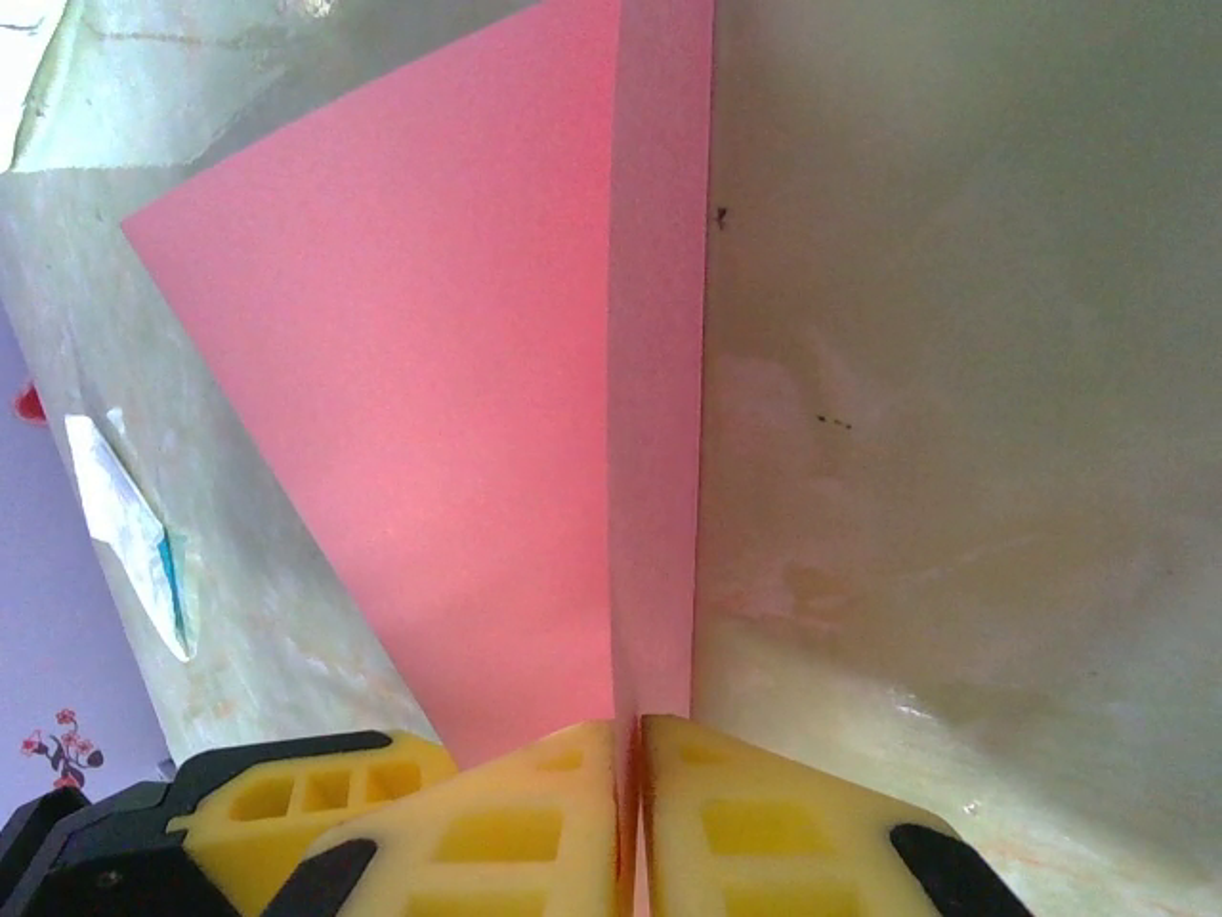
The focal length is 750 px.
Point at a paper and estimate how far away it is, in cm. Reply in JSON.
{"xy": [388, 276], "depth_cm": 13.1}
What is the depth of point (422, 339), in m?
0.130
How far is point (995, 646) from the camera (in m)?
0.084
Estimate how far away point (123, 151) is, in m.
0.240
